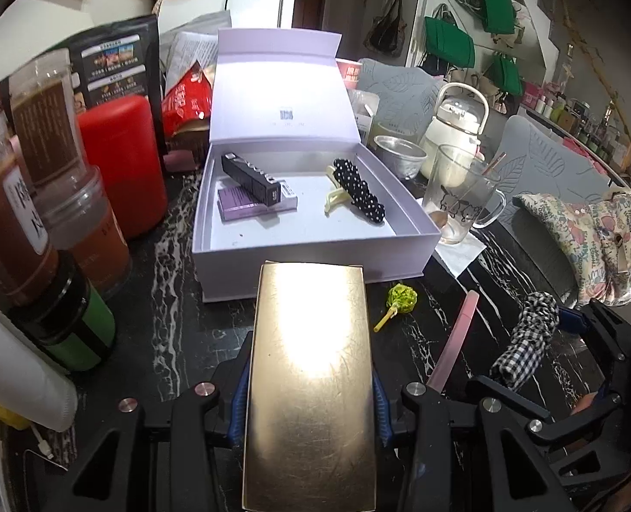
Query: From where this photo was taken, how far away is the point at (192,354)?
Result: 18.1 cm.
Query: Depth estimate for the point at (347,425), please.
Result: 7.9 cm.
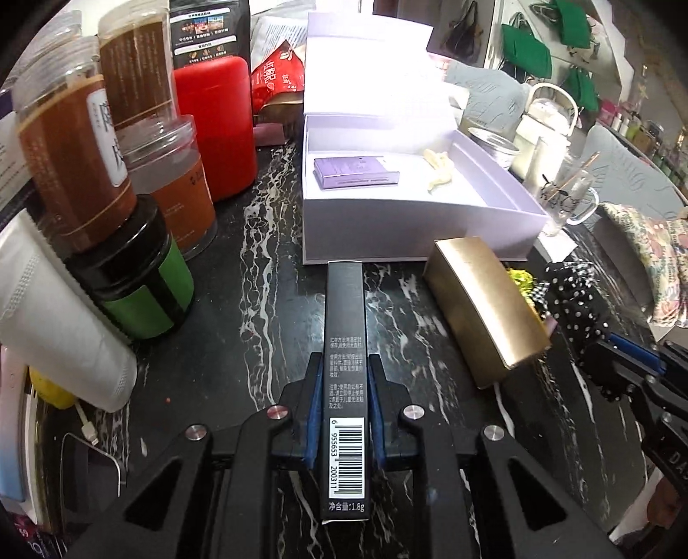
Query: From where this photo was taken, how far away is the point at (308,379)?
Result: 9.9 cm.
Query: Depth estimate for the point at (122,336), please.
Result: 13.5 cm.
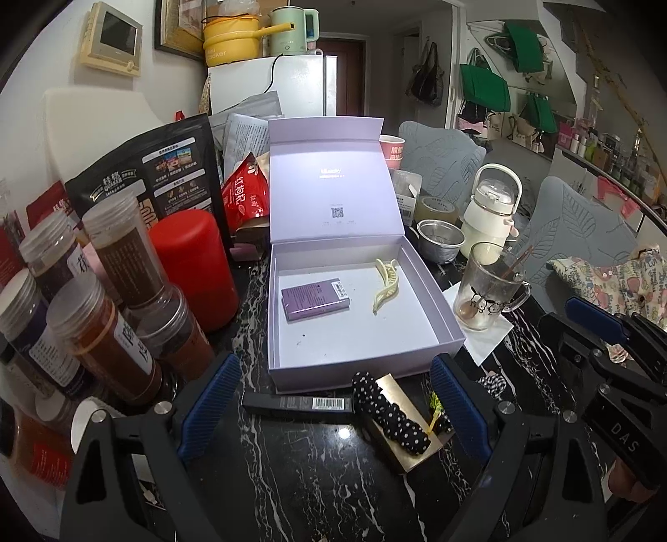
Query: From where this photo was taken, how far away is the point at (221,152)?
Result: 55.5 cm.
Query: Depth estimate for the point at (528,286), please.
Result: 29.3 cm.
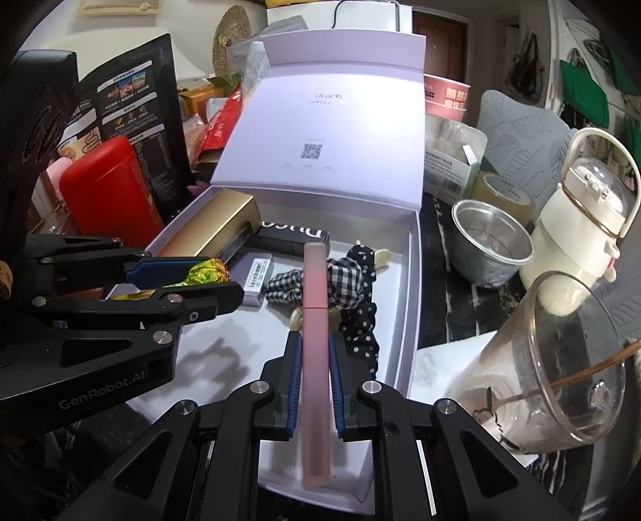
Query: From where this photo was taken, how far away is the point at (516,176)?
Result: 37.5 cm.
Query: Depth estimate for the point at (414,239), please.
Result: 19.1 cm.
